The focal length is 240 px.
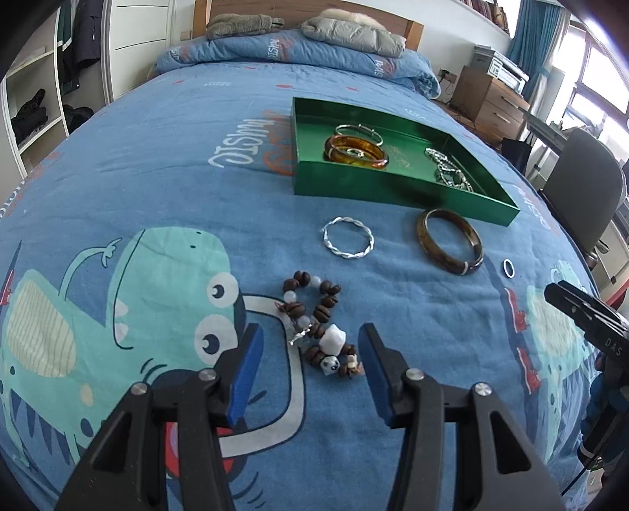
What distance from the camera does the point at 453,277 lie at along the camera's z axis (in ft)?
0.585

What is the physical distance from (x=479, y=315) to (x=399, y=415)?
14.9 cm

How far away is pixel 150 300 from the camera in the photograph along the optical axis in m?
0.134

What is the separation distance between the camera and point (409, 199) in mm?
216

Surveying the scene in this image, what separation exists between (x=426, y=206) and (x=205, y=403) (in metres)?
0.245

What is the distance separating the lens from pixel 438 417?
0.054 metres

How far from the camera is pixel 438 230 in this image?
0.689ft

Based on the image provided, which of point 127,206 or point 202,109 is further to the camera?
point 202,109

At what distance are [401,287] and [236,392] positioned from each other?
0.445ft

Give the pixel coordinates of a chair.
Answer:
(582, 189)

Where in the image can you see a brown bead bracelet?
[319,322]

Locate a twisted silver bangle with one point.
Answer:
(348, 238)

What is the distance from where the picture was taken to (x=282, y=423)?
0.110 metres

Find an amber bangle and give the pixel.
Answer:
[356,152]

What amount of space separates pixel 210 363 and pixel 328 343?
69 mm

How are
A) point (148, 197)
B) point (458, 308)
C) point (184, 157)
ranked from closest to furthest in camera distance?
point (458, 308), point (148, 197), point (184, 157)

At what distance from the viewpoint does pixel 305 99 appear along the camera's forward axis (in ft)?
1.011

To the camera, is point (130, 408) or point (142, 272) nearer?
point (130, 408)

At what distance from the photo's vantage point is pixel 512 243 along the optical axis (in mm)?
233

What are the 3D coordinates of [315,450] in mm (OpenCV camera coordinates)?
(2, 101, 103)

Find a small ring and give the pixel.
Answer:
[508, 268]

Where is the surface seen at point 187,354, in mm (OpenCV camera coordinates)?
(-73, 53, 122)

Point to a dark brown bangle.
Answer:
(449,241)
